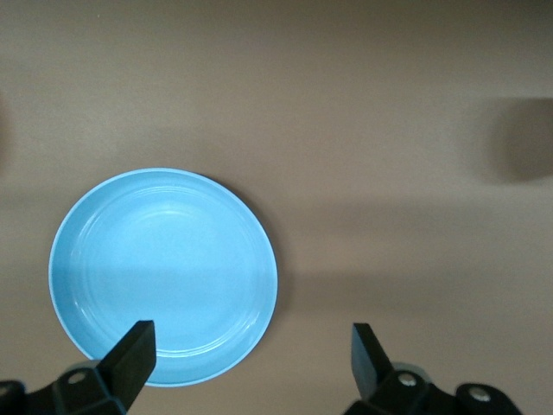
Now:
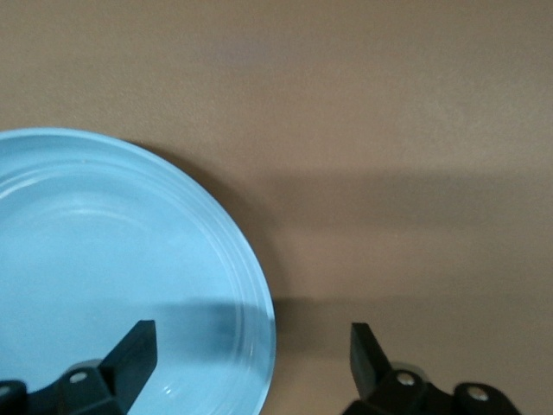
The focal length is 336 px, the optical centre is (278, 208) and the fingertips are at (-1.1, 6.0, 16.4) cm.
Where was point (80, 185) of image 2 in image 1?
[169, 197]
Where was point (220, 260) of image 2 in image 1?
[248, 245]
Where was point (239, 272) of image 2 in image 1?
[259, 253]
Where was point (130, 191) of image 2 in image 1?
[198, 202]
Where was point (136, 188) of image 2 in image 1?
[202, 200]
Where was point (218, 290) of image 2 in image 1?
[245, 263]
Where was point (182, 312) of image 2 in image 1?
[222, 274]
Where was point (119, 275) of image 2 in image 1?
[187, 250]
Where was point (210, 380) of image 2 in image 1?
[236, 314]
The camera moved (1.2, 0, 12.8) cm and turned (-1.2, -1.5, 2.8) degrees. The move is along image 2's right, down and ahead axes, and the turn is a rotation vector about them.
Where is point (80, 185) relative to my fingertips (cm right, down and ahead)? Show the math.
Same point in image 1: (169, 197)
Lens distortion: small
Without the rotation = (169, 197) rotated by (1.2, 1.5, -2.8) degrees = (178, 195)
Parallax in x = 178 - 80 = 98 px
Pixels from centre = 178 - 278 = -100 px
Depth = (focal length × move right - pixels from centre × move ahead) / parallax = (336 × 1.2 - (-100) × 12.8) / 98 = (403.2 - (-1280)) / 98 = 1683.2 / 98 = 17.2 cm
Right of the camera = (x - centre x) × depth / focal length = (80 - 278) × 17.2 / 336 = -10.1 cm
Down from the camera = (y - centre y) × depth / focal length = (185 - 208) × 17.2 / 336 = -1.2 cm
Offset = (right, down, depth) - fingertips = (-10.1, -1.2, 17.2) - (-1.1, 6.0, 16.4) = (-9.0, -7.2, 0.8) cm
Would the fingertips close on that exact spot? no
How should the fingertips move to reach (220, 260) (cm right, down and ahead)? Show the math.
Same point in image 1: (248, 245)
Lens distortion: small
Without the rotation = (248, 245) rotated by (1.2, 1.5, -2.8) degrees = (259, 239)
Parallax in x = 259 - 220 = 39 px
Pixels from centre = 259 - 278 = -19 px
Depth = (focal length × move right - pixels from centre × move ahead) / parallax = (336 × 1.2 - (-19) × 12.8) / 39 = (403.2 - (-243.2)) / 39 = 646.4 / 39 = 16.6 cm
Right of the camera = (x - centre x) × depth / focal length = (220 - 278) × 16.6 / 336 = -2.9 cm
Down from the camera = (y - centre y) × depth / focal length = (260 - 208) × 16.6 / 336 = 2.6 cm
Offset = (right, down, depth) - fingertips = (-2.9, 2.6, 16.6) - (-1.1, 6.0, 16.4) = (-1.8, -3.4, 0.2) cm
Would the fingertips close on that exact spot? no
